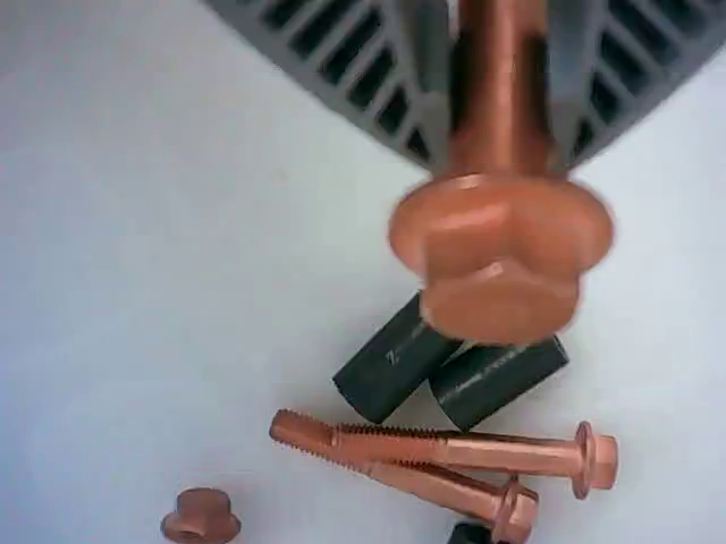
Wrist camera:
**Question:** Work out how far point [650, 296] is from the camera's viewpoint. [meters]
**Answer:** It's 0.292 m away.

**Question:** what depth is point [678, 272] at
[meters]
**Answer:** The camera is 0.292 m from point [678, 272].

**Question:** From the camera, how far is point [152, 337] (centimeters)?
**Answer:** 31.2 cm.

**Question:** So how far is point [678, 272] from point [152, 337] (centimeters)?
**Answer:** That's roughly 31.0 cm.

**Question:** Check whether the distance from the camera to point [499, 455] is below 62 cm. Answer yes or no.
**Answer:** Yes.

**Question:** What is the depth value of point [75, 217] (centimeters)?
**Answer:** It's about 32.9 cm away.

